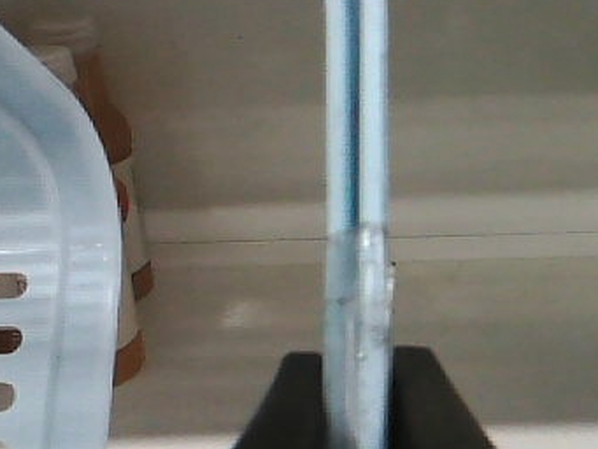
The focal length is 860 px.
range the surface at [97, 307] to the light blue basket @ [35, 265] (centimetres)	2.1
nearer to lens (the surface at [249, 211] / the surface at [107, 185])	surface at [107, 185]
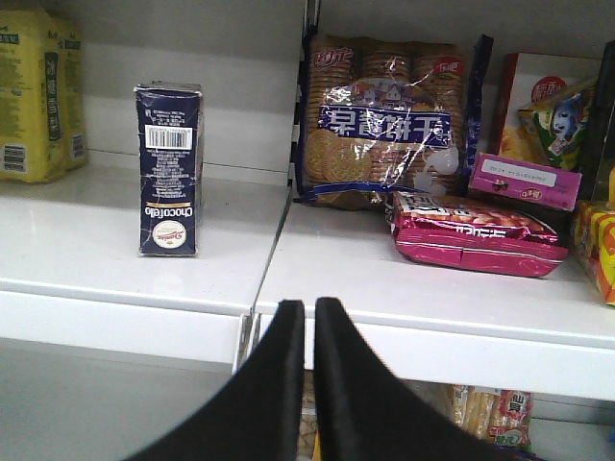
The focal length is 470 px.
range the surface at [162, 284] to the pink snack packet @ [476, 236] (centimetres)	22.8
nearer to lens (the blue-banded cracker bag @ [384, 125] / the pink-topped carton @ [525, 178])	pink-topped carton
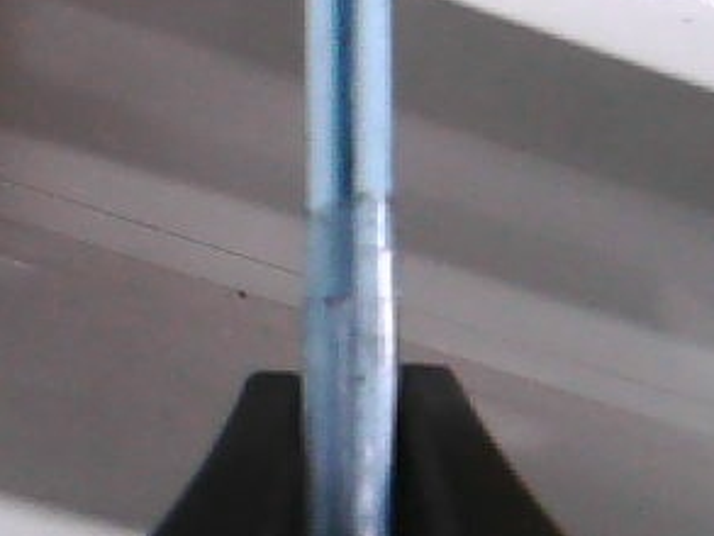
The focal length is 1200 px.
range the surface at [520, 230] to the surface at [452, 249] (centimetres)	3.6
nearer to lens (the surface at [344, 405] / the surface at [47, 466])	surface at [344, 405]
